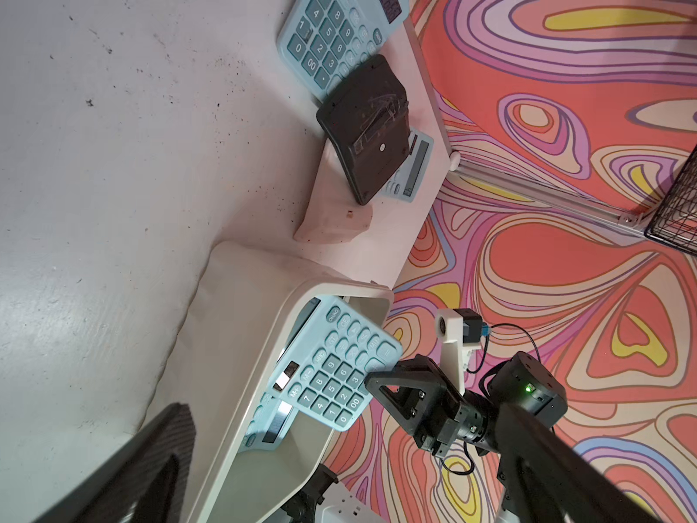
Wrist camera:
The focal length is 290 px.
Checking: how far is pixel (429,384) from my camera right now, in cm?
33.3
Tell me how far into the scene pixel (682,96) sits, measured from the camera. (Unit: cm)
35.3
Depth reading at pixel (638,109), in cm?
39.9
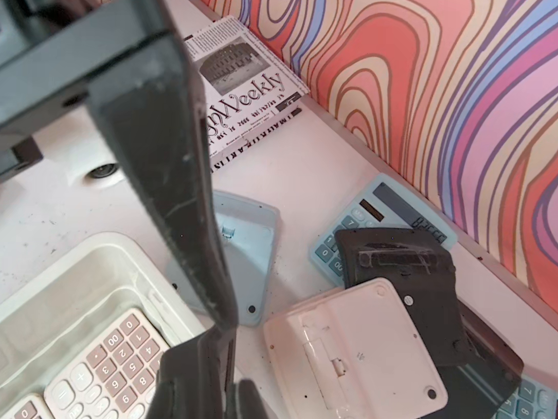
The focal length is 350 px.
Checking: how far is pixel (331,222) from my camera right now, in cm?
48.6
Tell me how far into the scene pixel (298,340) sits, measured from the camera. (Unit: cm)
35.8
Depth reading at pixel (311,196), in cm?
49.6
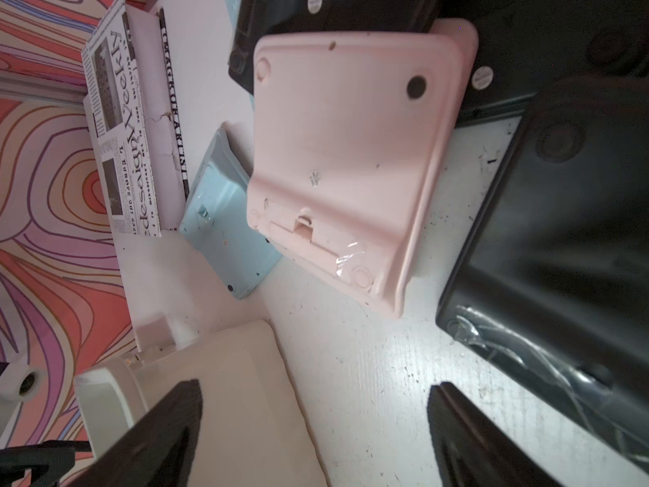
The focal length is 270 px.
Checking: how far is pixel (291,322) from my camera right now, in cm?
28.5
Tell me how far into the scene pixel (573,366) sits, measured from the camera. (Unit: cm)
10.7
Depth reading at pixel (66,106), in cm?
55.8
